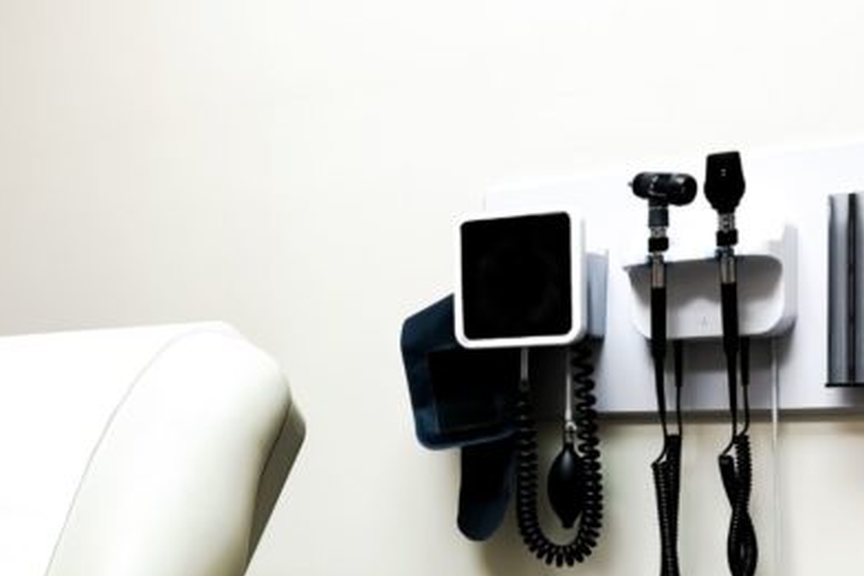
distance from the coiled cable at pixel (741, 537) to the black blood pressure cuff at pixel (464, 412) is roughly 0.37 m
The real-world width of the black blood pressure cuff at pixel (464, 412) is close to 0.13 m.
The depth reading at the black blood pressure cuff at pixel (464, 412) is 1.85 m.
